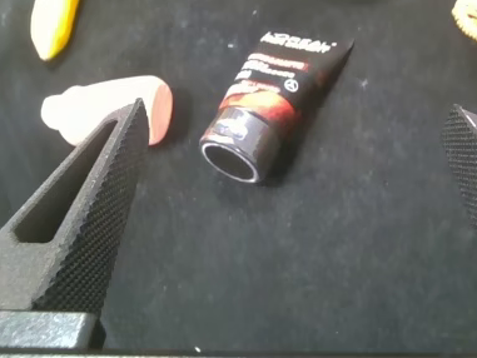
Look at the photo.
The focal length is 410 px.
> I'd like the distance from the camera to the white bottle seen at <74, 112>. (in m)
around 0.325 m
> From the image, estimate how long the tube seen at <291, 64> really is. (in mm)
around 120 mm
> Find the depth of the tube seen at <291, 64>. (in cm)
around 28.5 cm
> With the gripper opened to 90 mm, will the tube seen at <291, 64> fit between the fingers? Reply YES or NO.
YES
